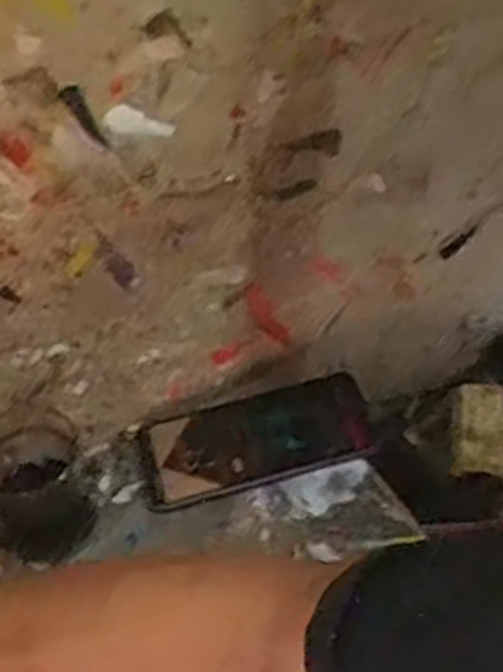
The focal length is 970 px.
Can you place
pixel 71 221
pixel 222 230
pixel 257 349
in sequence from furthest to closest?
pixel 257 349
pixel 222 230
pixel 71 221

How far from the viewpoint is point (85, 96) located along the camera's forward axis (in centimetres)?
53.6

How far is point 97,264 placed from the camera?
61.4 cm

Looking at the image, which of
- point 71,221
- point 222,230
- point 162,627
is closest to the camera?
point 162,627

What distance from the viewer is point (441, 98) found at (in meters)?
0.661

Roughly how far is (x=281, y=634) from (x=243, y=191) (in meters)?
0.328

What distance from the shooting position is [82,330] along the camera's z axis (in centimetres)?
63.9

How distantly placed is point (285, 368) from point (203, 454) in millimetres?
110

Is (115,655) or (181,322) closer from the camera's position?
(115,655)

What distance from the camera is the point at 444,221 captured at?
0.752 metres

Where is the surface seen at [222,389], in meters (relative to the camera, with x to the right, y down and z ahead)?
(-0.022, 0.041, 0.734)

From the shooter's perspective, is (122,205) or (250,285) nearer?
(122,205)

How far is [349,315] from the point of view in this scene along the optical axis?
0.783 metres

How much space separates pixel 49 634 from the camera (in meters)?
0.404

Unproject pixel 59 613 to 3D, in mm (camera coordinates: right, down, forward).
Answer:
(-81, 117, 404)

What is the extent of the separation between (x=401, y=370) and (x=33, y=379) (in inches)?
13.91

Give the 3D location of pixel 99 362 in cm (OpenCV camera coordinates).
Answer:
(-10.3, 1.8, 66.5)

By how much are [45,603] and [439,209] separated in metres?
0.453

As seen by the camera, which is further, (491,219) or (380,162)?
(491,219)

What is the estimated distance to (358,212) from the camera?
2.316ft

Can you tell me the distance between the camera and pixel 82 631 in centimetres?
39.7

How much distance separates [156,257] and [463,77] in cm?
23.1

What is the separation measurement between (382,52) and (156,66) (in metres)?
0.159
